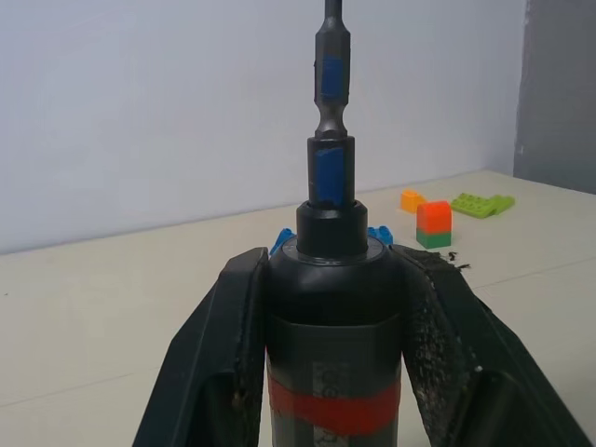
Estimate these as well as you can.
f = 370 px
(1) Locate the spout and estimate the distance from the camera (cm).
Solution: no spout visible
(2) What's the depth to the spot at (397, 237)? Use cm.
Solution: 48
(3) How far apart, point to point, are the spot at (254, 261) and the spot at (308, 409)? Use cm.
Solution: 4
(4) Point to the electric screwdriver.
Solution: (332, 307)
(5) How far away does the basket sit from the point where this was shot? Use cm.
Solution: can't see any basket
